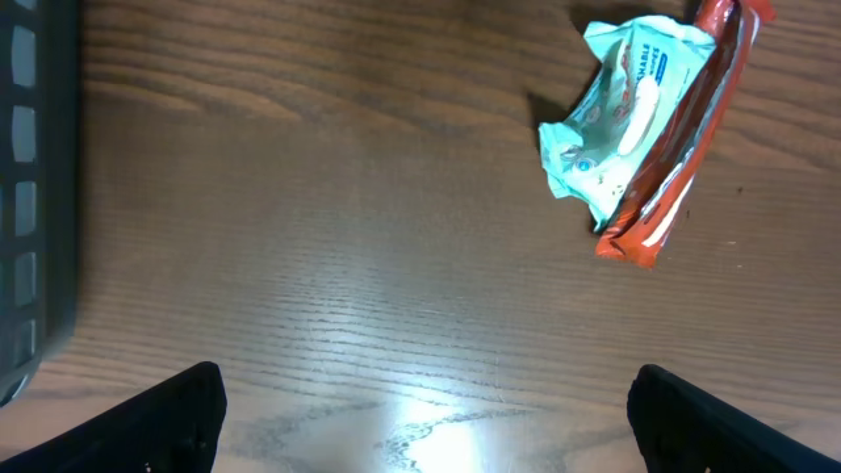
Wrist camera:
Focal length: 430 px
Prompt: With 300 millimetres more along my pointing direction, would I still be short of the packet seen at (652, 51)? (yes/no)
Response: no

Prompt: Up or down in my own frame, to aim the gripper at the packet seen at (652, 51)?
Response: up

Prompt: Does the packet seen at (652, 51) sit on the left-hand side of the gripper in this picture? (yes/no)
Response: no

